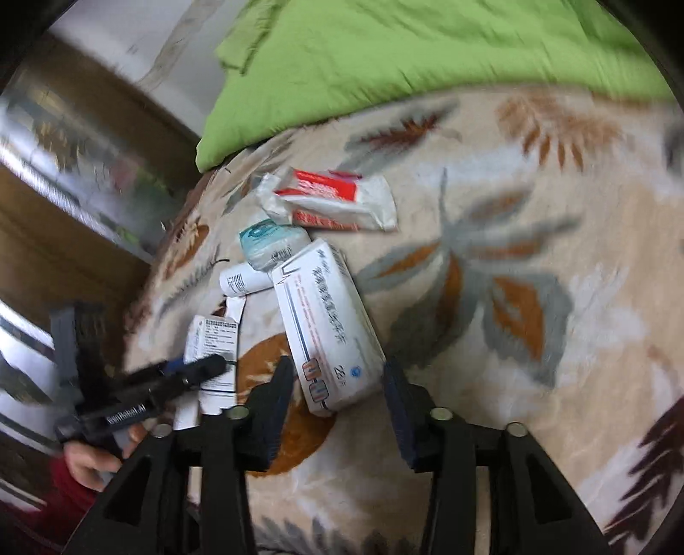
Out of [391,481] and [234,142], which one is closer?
[391,481]

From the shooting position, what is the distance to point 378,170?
233 mm

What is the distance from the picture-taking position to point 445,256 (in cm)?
15.5

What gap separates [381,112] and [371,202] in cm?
20.5

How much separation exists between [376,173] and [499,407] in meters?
0.219

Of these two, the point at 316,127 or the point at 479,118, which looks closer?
the point at 479,118

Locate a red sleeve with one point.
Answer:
(71, 492)

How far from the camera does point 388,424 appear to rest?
12.6 centimetres

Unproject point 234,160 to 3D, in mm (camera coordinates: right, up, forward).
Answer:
(-237, 312, 516)

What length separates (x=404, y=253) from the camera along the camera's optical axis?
17.4 centimetres

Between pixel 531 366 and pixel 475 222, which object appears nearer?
pixel 531 366

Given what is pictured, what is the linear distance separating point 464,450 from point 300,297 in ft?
0.439

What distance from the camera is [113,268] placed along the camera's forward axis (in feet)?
2.274

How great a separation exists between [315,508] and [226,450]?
101mm

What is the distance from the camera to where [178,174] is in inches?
34.53

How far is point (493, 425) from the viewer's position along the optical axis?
97mm

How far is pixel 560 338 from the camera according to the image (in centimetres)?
9.4

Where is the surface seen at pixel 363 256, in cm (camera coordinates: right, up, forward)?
(1.9, 2.9, 19.4)
